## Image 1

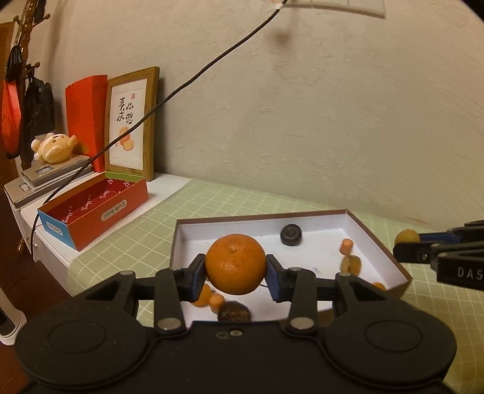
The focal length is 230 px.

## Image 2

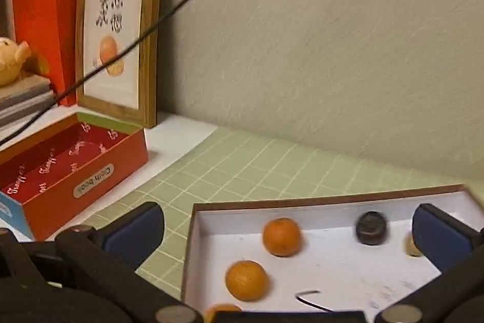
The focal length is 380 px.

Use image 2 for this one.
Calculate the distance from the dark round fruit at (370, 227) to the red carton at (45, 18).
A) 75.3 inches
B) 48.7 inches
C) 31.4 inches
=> C
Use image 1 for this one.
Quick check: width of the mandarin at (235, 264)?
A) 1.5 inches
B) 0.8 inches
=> A
